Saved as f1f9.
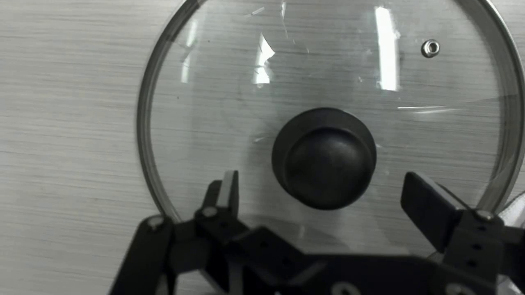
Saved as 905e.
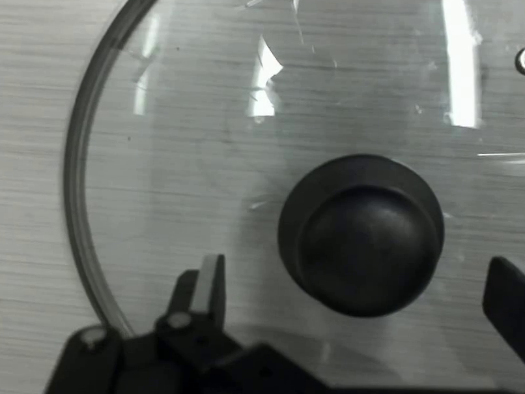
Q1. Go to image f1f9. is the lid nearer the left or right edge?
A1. right

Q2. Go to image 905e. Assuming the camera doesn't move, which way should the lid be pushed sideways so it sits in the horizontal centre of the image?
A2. left

